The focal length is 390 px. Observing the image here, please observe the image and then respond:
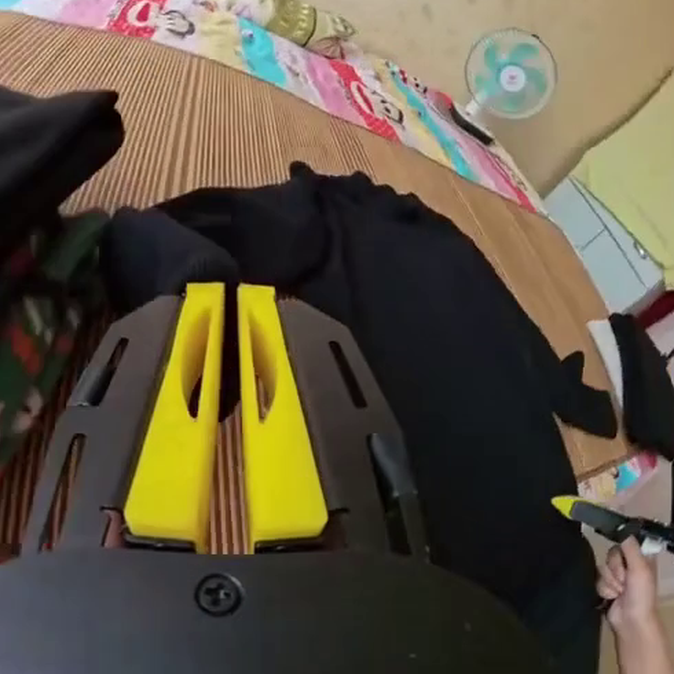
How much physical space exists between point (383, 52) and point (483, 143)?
776mm

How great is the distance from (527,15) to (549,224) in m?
1.413

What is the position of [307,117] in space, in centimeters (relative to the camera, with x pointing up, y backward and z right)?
(61.6, -99.4, -5.9)

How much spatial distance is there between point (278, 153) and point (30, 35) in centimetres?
71.3

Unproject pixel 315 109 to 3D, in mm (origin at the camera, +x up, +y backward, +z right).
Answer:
(691, -1070, -37)

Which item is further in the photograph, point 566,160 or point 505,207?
point 566,160

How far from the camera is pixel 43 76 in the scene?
51.3 cm

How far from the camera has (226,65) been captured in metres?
0.924

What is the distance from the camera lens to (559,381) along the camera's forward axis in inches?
36.14

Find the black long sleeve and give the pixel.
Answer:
(453,348)

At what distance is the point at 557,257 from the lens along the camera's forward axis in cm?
151.5

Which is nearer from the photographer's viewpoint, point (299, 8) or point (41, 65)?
point (41, 65)

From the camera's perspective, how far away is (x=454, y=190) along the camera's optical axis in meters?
1.288

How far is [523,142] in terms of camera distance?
262.3cm

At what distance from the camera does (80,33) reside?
0.651 metres

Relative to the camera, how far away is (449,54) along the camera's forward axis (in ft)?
6.517

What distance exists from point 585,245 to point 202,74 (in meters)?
3.000

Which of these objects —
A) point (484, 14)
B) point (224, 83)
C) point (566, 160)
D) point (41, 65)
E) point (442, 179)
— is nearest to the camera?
point (41, 65)
